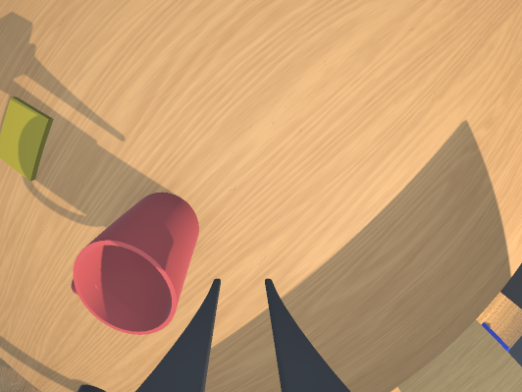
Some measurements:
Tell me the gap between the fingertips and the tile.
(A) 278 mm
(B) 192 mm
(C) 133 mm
A
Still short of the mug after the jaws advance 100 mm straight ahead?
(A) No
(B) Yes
A
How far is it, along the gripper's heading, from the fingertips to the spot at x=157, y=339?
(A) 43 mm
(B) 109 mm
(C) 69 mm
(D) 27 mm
B
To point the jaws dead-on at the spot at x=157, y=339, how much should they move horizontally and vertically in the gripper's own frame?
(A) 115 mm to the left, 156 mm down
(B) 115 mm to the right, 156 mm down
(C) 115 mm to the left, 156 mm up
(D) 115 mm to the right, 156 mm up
A
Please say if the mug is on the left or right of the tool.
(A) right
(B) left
B
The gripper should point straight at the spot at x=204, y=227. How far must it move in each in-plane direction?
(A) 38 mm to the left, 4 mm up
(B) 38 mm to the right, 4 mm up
A
